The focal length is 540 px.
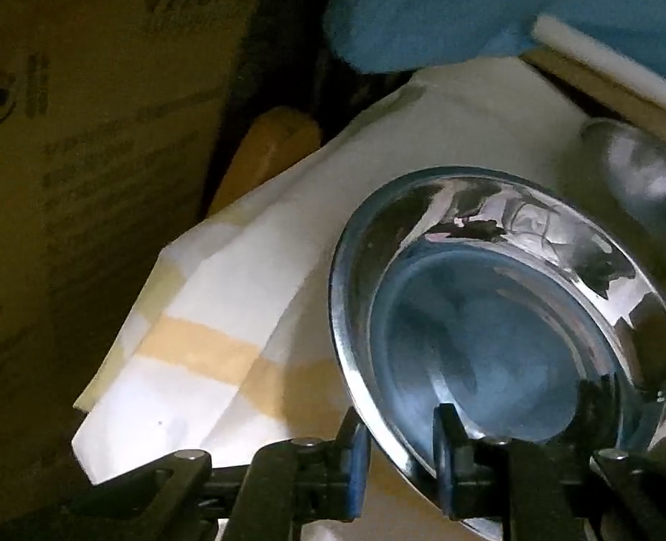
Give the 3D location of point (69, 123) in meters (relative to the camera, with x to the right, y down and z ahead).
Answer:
(-0.075, -0.041, 0.136)

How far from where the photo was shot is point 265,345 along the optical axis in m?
0.177

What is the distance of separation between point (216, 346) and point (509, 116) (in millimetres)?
271

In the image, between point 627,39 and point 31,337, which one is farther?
point 627,39

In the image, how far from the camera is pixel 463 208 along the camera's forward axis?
0.211 metres

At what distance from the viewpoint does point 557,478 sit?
0.082 metres

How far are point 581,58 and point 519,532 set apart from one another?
13.18 inches

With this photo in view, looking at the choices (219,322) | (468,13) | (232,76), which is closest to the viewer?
(219,322)

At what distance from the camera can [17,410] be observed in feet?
0.605

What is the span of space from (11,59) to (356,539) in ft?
0.543

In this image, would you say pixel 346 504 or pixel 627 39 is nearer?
pixel 346 504

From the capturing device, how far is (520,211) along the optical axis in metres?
0.215

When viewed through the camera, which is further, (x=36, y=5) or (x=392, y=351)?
(x=392, y=351)

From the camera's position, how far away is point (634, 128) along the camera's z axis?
0.309 m

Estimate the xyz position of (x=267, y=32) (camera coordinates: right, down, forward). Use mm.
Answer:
(-29, -96, 203)

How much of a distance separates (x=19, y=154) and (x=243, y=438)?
0.104m

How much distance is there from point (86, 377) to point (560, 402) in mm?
200

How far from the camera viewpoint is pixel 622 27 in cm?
30.7

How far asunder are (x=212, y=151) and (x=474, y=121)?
0.181m

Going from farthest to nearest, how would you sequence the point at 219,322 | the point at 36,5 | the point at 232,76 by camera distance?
the point at 232,76, the point at 219,322, the point at 36,5

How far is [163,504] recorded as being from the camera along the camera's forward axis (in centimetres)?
7.7

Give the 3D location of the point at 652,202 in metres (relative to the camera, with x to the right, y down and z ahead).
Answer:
(0.207, -0.046, 0.305)

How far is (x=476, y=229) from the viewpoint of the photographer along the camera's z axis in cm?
21.5
